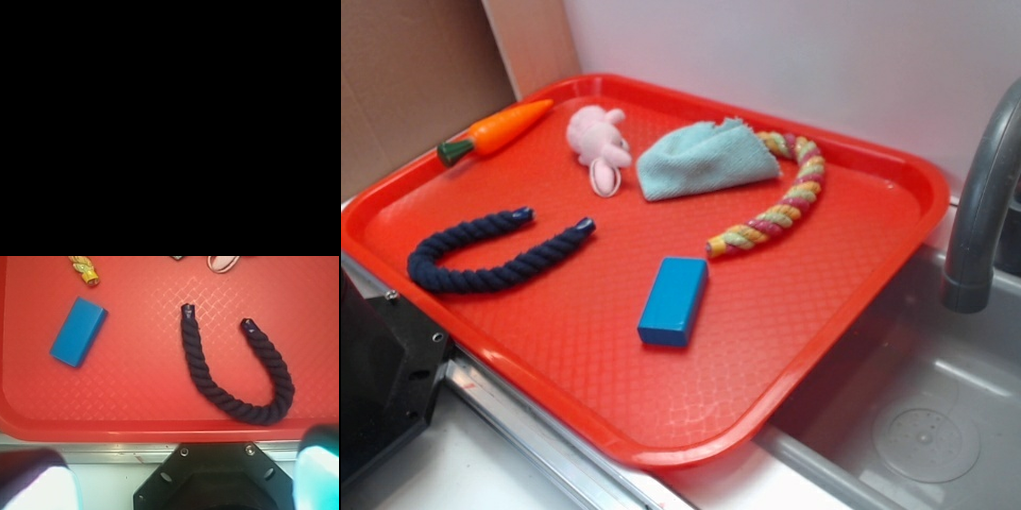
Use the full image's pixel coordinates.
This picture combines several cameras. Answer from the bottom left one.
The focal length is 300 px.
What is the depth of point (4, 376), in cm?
28.3
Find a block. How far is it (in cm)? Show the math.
Location: (80, 331)
Edges: (63, 362), (94, 303)
Size in the image = sqrt((94 - 63)^2 + (362 - 303)^2) = 67 px
Actual size: about 6.2 cm
Distance = focal length * actual size / size in the image = 300 * 6.2 / 67 = 27.8 cm
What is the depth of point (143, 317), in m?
0.290
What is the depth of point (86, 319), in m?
0.274
